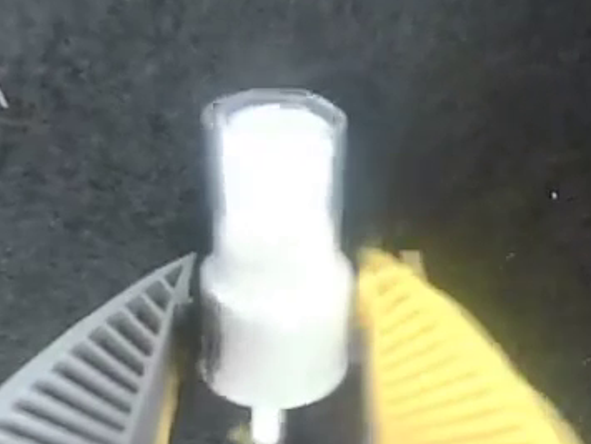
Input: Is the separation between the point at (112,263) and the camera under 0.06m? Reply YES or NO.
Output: NO
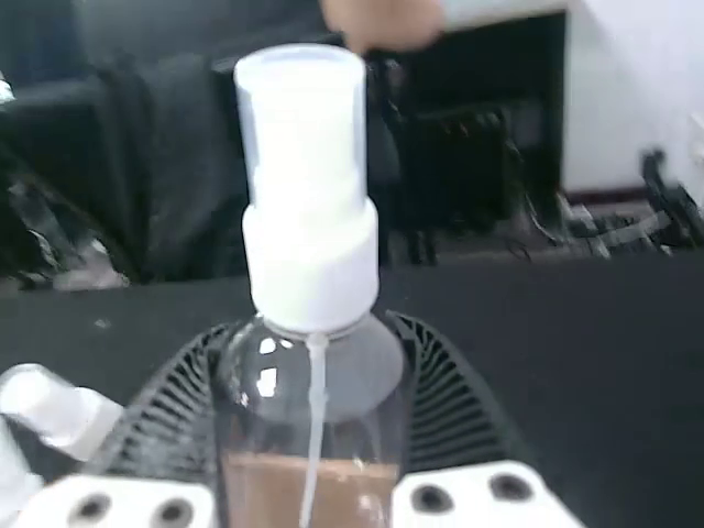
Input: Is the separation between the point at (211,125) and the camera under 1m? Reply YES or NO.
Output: YES
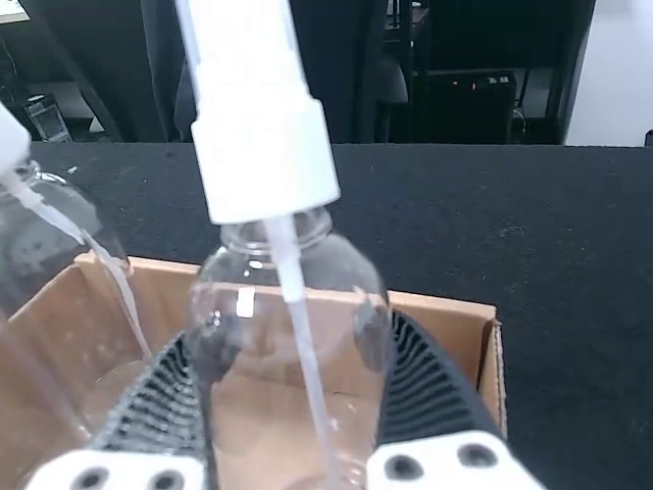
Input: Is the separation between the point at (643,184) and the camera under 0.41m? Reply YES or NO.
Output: YES
